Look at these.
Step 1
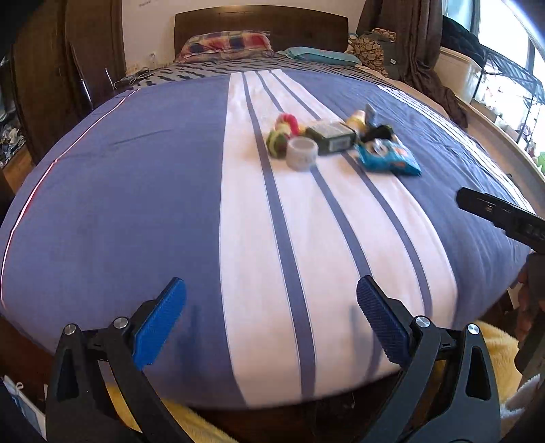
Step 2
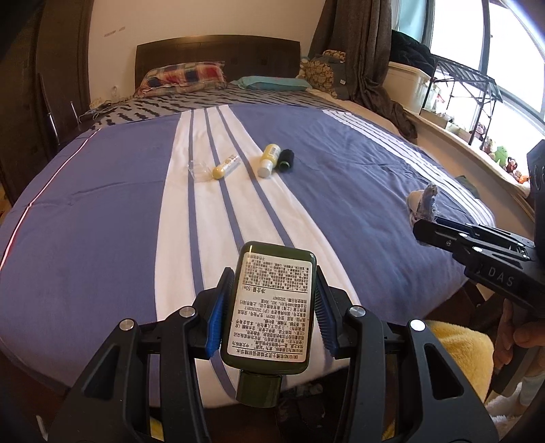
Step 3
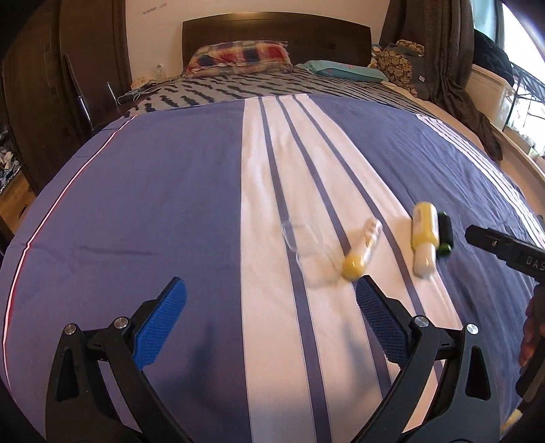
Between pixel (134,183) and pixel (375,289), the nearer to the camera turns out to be pixel (375,289).
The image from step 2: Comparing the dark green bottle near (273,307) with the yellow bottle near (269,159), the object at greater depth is the yellow bottle.
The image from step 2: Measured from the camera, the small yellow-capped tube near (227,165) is 13.9 inches away.
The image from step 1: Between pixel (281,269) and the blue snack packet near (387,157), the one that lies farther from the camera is the blue snack packet near (387,157).
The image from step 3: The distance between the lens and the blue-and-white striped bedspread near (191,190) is 10.1 inches.
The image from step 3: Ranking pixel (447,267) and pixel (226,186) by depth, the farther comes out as pixel (226,186).
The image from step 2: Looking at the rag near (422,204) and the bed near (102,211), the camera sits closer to the rag.
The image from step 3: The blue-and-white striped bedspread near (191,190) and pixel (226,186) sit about 1.8 inches from each other.
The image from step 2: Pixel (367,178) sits 15.3 inches from the camera.
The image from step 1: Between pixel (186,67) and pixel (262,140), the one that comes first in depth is pixel (262,140).
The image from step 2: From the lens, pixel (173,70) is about 43.0 inches away.
